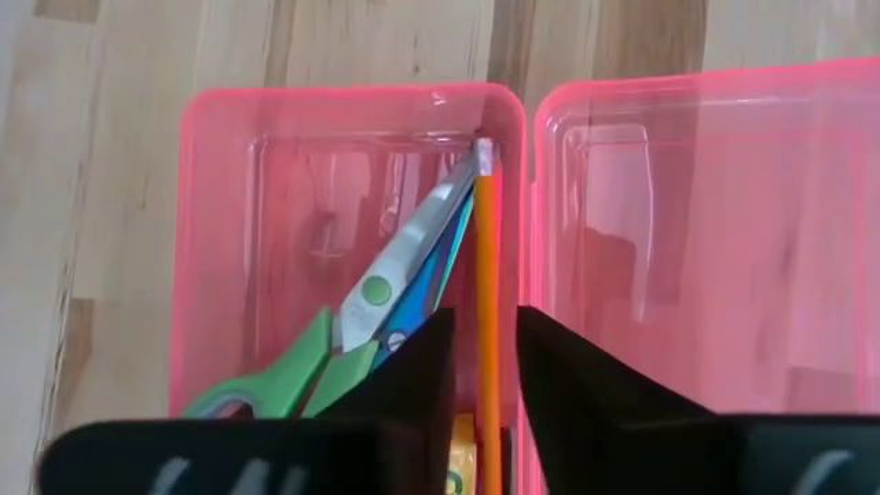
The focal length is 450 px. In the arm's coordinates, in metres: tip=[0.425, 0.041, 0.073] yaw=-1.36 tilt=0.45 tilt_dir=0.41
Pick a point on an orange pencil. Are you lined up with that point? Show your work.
Orange pencil: at (488, 294)
Going straight down, the gripper lands at: (492, 311)
Offset right in the picture: about -0.001 m
Offset up in the picture: about 0.005 m
Picture right, in the arm's axes = (cos(yaw), sin(yaw)) = (cos(-1.36), sin(-1.36)) = (0.209, -0.978)
Picture up, in the arm's axes = (-sin(yaw), cos(yaw)) = (0.978, 0.209)
Move = offset right * picture right + offset up * picture up = -0.001 * (0.209, -0.978) + 0.005 * (0.978, 0.209) = (0.005, 0.002) m
Goal = tip + move = (0.425, 0.041) + (0.005, 0.002) = (0.430, 0.043) m
Distance to move = sqrt(0.005^2 + 0.002^2) = 0.005 m
Lined up (within 0.02 m)? 0.005 < 0.02, so yes
